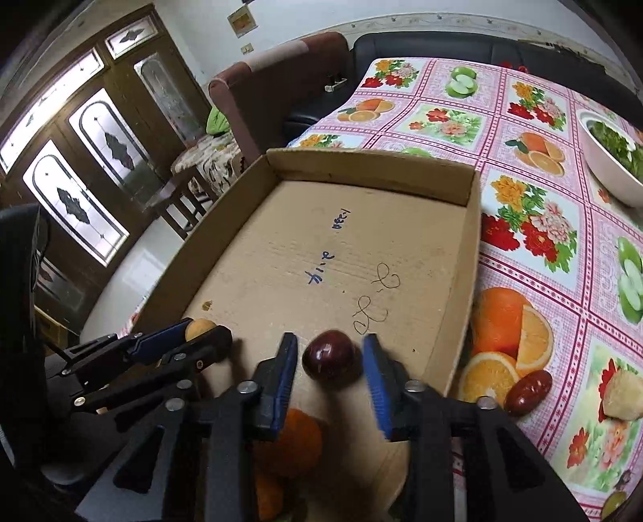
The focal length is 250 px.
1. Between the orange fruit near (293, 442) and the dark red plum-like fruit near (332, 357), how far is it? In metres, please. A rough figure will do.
Approximately 0.04 m.
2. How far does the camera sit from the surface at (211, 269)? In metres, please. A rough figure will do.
Estimated at 0.21 m.
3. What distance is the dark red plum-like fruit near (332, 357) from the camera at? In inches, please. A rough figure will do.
4 in or so.
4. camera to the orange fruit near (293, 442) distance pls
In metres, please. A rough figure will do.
About 0.09 m from the camera.
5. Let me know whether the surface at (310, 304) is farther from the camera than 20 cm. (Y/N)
N
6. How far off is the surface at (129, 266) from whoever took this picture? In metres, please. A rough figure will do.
Depth: 2.06 m.
